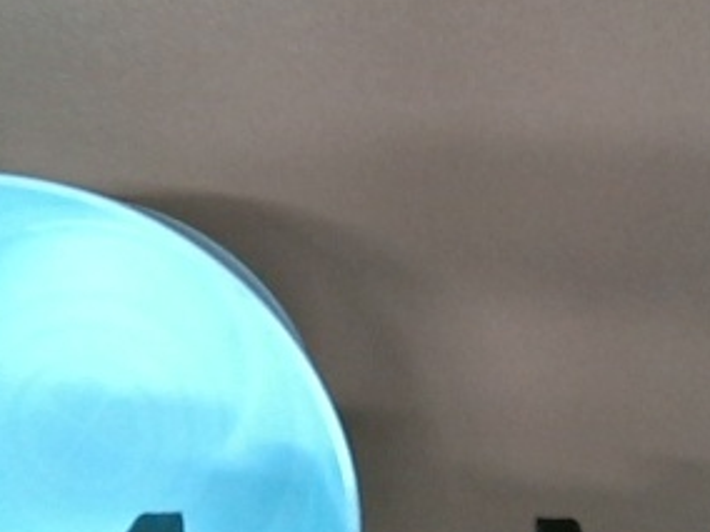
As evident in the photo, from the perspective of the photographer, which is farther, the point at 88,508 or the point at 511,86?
the point at 88,508

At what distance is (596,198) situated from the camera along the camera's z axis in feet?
0.626

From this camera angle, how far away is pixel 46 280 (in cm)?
19.6

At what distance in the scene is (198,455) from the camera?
0.204 meters

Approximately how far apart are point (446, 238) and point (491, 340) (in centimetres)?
2.3

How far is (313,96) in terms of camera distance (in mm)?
190

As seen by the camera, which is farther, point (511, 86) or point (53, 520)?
point (53, 520)

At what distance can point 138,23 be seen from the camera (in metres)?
0.189

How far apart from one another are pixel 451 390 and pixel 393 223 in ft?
0.122

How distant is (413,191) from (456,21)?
0.034 m

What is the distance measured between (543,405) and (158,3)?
0.112m

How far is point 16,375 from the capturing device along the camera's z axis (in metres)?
0.202

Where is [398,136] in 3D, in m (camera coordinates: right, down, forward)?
(0.009, -0.026, 0.190)

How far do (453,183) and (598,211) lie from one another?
3.0cm

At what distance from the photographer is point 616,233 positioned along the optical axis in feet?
0.630

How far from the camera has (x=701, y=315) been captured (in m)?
0.195

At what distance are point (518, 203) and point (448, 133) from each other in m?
0.020

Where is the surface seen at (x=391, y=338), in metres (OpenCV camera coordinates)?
(0.008, 0.015, 0.200)

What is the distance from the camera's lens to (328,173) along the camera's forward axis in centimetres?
19.3

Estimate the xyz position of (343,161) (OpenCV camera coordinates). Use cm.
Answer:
(-0.2, -2.1, 19.2)
